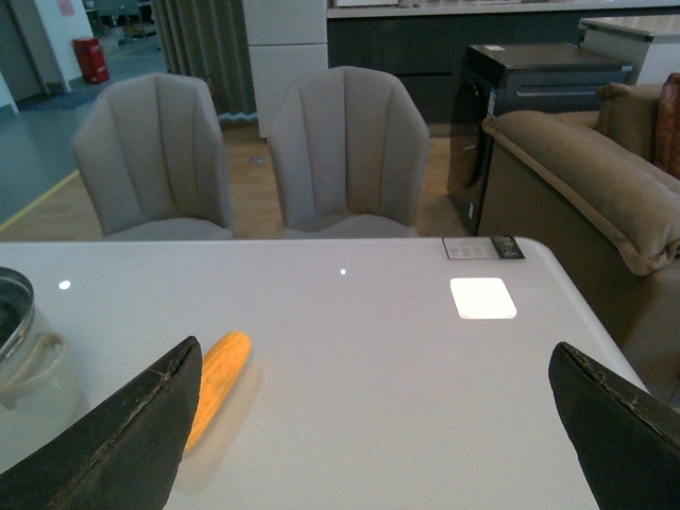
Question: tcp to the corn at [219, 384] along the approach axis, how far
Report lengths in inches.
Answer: 10.4 in

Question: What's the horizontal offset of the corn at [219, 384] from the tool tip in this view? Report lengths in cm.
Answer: left by 14.4 cm

